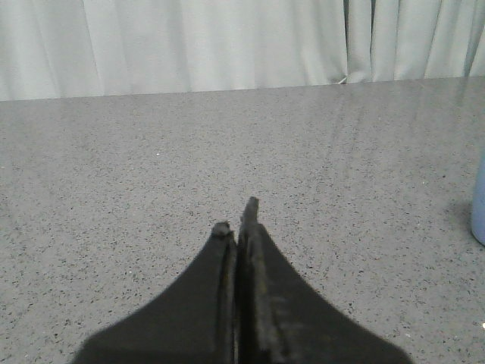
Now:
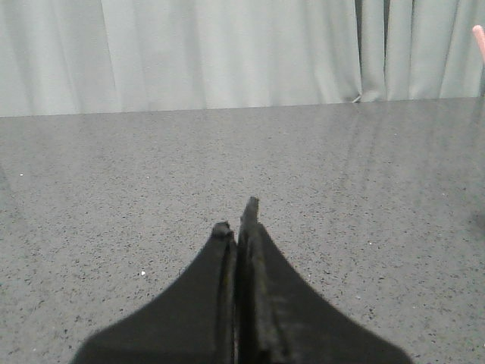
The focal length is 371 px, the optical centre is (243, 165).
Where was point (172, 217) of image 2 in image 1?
[158, 211]
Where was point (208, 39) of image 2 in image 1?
[190, 19]
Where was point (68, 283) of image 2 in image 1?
[56, 285]
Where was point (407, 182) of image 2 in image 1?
[389, 170]
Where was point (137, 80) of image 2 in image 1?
[118, 63]
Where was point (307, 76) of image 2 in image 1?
[292, 57]
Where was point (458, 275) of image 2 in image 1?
[434, 266]
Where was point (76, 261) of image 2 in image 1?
[63, 260]
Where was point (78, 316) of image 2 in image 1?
[67, 319]
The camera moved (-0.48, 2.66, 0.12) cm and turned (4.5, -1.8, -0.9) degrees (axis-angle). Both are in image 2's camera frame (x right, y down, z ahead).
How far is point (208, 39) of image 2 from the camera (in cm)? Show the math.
In image 1: (190, 19)
Lens distortion: small
With the camera's turn undone = (190, 19) rotated by (-4.5, 1.8, 0.9) degrees = (205, 52)
Disparity in y = 52 - 39 = 13 px
Pixels from centre = 52 - 165 = -113 px
Depth = (focal length × move down - pixels from centre × move ahead) / disparity = (371 × 2.66 - (-113) × 0.12) / 13 = (986.86 - (-13.56)) / 13 = 1000.42 / 13 = 77.0 cm
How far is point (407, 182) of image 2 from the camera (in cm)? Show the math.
In image 1: (389, 170)
Lens distortion: small
With the camera's turn undone = (389, 170) rotated by (-4.5, 1.8, 0.9) degrees = (403, 202)
Disparity in y = 202 - 182 = 20 px
Pixels from centre = 202 - 165 = 37 px
Depth = (focal length × move down - pixels from centre × move ahead) / disparity = (371 × 2.66 - 37 × 0.12) / 20 = (986.86 - 4.44) / 20 = 982.42 / 20 = 49.1 cm
